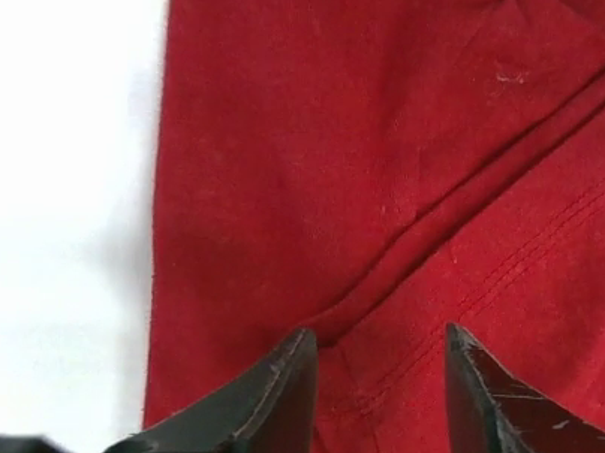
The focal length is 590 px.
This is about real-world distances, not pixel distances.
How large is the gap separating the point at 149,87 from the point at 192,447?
113 mm

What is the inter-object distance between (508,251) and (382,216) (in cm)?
4.1

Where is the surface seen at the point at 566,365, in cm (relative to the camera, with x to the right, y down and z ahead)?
(8.5, 4.5, 17.8)

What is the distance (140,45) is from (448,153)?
8.9 centimetres

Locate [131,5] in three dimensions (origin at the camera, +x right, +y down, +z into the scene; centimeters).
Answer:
(-4.3, -5.7, 16.0)

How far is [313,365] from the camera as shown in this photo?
13.6 centimetres

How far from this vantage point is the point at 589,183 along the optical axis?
0.176 metres

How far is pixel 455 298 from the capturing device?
17.2 cm

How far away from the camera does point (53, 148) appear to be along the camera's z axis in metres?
0.162

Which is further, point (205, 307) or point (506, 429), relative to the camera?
point (205, 307)

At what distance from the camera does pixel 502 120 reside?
0.173 m

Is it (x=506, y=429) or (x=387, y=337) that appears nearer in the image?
(x=506, y=429)

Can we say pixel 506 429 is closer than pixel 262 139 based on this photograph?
Yes

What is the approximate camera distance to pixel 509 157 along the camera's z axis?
17.3cm

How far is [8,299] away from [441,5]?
0.471 ft

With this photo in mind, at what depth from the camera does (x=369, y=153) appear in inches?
6.62

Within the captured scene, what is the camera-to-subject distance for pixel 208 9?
0.159m

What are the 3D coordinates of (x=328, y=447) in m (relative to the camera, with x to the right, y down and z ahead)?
(0.008, 0.066, 0.170)

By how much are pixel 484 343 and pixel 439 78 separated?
0.081 m

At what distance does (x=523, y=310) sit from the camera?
0.175 metres

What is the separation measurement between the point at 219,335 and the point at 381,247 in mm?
53
